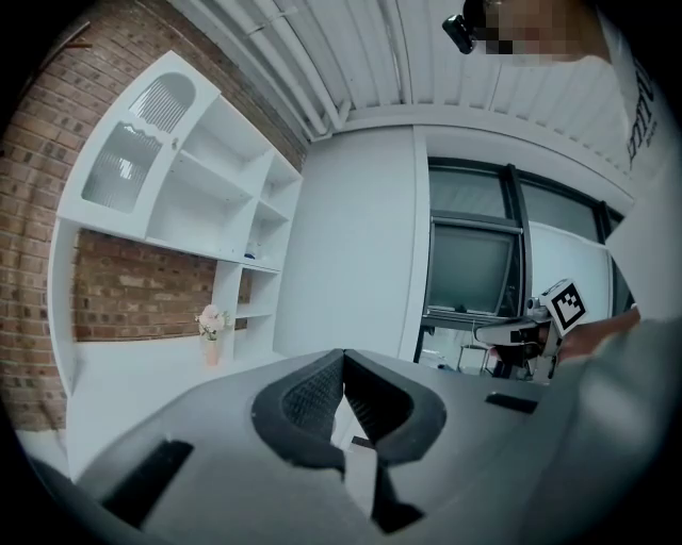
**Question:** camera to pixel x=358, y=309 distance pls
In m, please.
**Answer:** Its depth is about 1.064 m.

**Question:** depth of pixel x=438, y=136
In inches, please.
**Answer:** The camera is 42.1 in from pixel x=438, y=136.

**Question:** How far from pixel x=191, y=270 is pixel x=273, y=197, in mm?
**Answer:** roughly 700 mm

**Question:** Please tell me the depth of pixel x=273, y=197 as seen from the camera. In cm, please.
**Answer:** 101.4 cm from the camera.

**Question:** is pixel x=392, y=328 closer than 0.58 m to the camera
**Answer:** no

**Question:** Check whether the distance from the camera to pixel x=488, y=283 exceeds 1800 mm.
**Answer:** no

